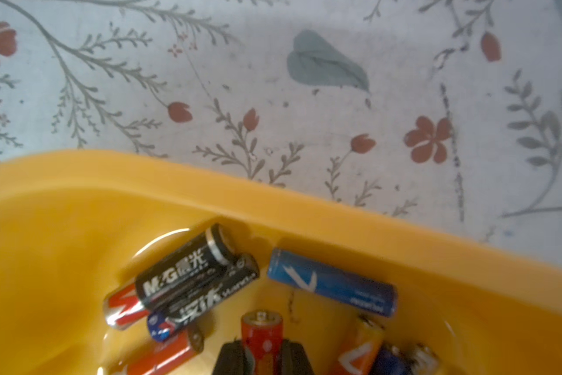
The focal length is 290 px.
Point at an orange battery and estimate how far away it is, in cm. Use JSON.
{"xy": [365, 337], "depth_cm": 9.9}
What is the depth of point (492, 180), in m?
0.105
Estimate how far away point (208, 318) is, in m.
0.111
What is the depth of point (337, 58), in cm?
11.0
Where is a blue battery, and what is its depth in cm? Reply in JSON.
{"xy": [310, 275], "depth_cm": 9.8}
